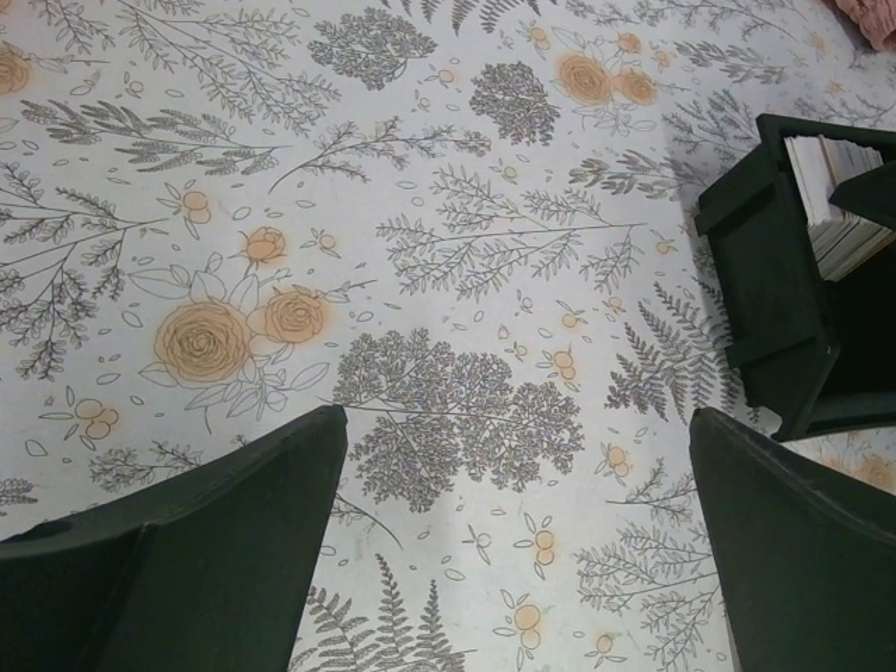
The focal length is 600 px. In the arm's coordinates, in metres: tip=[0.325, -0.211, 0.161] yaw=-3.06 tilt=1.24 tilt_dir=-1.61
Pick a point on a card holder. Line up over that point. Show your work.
Card holder: pixel (857, 371)
Going straight down, the gripper lands at: (407, 484)
Gap right in the image ≈ 0.286 m
Gap up in the image ≈ 0.083 m
Image right, in the arm's axes = (cos(yaw), sin(yaw)) = (cos(-3.06), sin(-3.06)) = (-0.997, -0.082)
Image up, in the arm's axes = (-sin(yaw), cos(yaw)) = (0.082, -0.997)
Move = gap right · image right + gap up · image up = 0.286 · (-0.997, -0.082) + 0.083 · (0.082, -0.997) = (-0.278, -0.106) m
Target = tip + move = (0.325, -0.211) + (-0.278, -0.106) = (0.047, -0.317) m
Length of the move = √((-0.278)² + (-0.106)²) = 0.298 m
Lined up to begin with (within 0.02 m)? 0.298 ≥ 0.02, so no
